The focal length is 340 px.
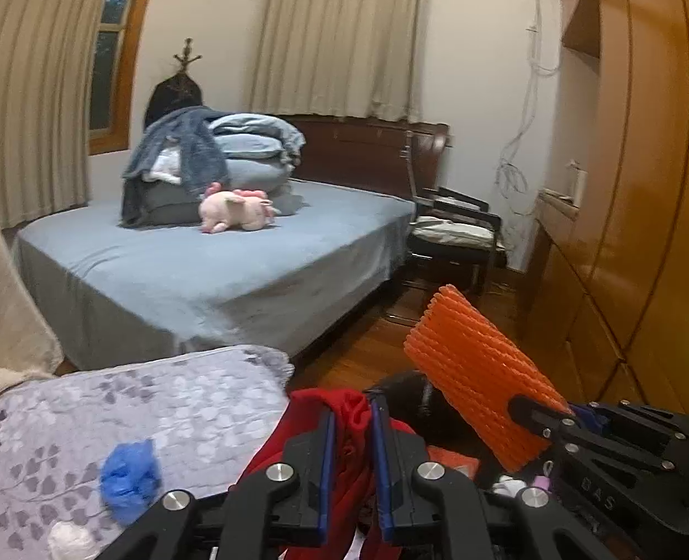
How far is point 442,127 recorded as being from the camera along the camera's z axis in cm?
214.1

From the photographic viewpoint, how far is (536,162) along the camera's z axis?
6.477 ft

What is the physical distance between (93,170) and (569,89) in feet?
11.154

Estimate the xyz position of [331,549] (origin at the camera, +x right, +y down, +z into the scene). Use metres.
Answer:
(-0.006, 0.098, 0.095)

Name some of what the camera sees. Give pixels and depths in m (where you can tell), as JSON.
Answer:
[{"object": "crumpled blue wad", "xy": [128, 476], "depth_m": 0.231}, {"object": "small white crumpled wad", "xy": [72, 545]}]

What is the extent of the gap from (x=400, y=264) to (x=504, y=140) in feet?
3.924

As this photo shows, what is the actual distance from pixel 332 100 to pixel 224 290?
2117mm

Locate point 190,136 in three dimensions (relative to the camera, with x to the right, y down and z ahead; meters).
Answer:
(-0.660, -0.635, 1.264)

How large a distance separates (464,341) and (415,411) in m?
0.244

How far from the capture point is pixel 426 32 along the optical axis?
6.514 feet

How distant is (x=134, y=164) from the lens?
119.7 centimetres

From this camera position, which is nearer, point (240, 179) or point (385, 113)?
point (240, 179)

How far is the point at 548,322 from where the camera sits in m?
1.082

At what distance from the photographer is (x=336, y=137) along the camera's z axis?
2.455 m

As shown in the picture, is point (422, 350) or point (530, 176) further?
point (530, 176)

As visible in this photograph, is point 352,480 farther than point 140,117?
No

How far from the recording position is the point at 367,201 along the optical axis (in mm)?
1990

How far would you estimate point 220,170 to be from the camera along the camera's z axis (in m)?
1.325
